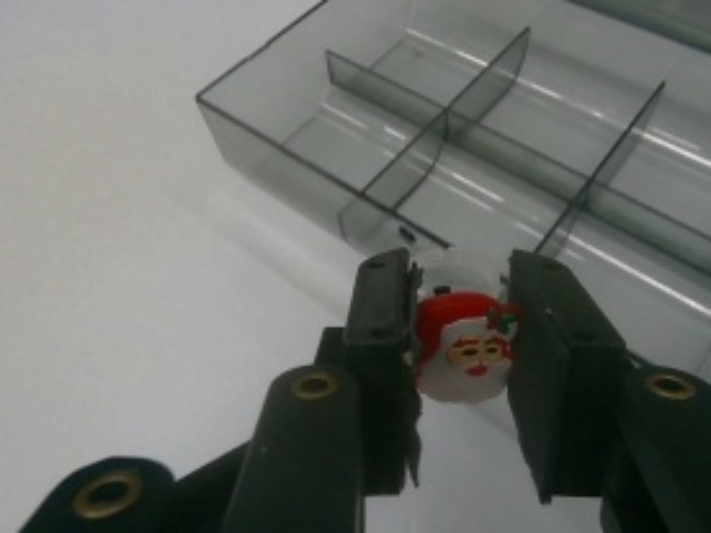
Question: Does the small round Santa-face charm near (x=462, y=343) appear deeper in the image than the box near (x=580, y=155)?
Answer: No.

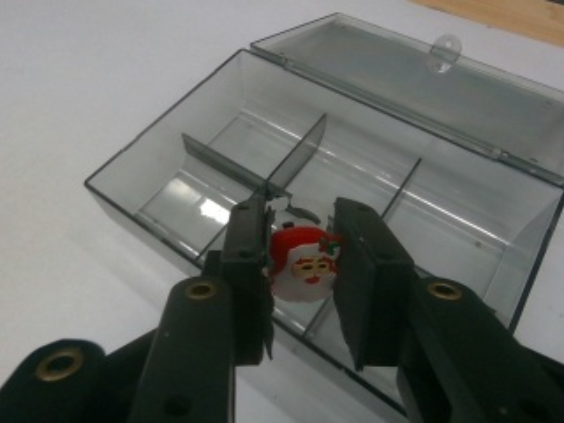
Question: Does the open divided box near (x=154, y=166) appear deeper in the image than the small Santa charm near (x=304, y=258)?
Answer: Yes.

